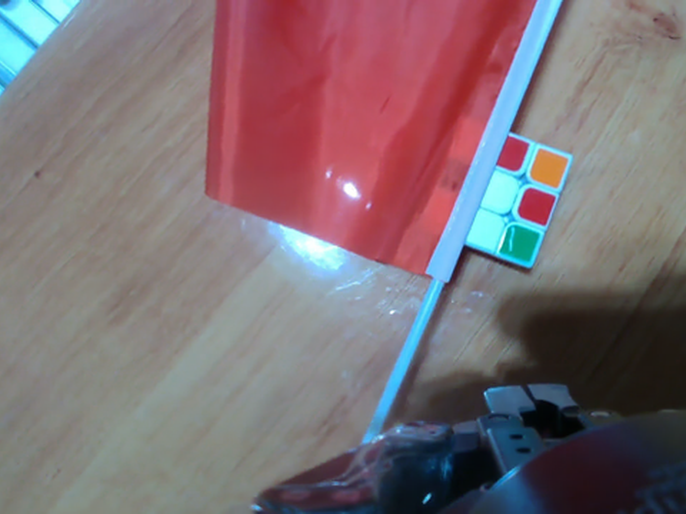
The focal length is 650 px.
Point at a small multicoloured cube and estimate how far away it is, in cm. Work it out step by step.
Position in the image: (512, 220)
Edges: (498, 256), (541, 144)
Apparent span = sqrt((541 - 498)^2 + (256 - 144)^2) = 120 px
Physical span ≈ 5.4 cm
Distance = focal length * physical span / apparent span = 650 * 5.4 / 120 = 29.3 cm
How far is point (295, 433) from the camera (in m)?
0.351
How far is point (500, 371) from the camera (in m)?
0.351
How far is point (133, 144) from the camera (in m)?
0.347
